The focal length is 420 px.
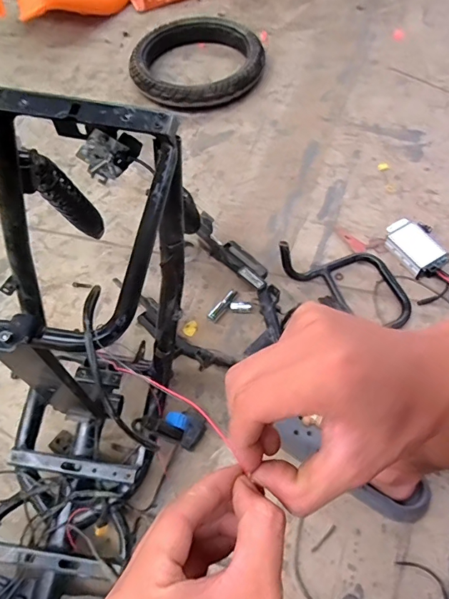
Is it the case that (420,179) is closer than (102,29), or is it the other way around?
(420,179)

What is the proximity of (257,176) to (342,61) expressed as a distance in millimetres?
497

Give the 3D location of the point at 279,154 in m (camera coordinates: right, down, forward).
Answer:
(0.132, -0.351, 1.023)

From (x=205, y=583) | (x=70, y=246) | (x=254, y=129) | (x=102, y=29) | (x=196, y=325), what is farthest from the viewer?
(x=102, y=29)

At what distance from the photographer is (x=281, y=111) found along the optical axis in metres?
1.108

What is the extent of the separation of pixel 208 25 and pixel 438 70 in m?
0.642

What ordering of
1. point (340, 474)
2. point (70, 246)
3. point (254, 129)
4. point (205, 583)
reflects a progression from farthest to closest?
point (254, 129) → point (70, 246) → point (340, 474) → point (205, 583)

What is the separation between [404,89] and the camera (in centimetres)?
111.6

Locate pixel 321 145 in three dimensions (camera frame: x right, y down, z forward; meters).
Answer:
(0.234, -0.372, 1.026)

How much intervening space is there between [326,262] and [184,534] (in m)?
0.751

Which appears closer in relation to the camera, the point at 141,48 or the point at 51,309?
the point at 51,309

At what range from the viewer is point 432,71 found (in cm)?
114.5

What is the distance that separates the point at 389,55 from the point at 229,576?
4.518 ft

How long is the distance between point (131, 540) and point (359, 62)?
1.273m

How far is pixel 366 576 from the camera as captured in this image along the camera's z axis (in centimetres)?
61.2

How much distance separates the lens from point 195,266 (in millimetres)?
889

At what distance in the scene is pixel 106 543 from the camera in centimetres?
65.3

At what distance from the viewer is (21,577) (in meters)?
0.597

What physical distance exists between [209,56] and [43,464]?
112.6cm

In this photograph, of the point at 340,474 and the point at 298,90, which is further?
the point at 298,90

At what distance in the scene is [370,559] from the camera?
62.2 cm

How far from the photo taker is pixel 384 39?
4.016 feet

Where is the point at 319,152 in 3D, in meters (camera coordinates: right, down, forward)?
(0.227, -0.352, 1.017)
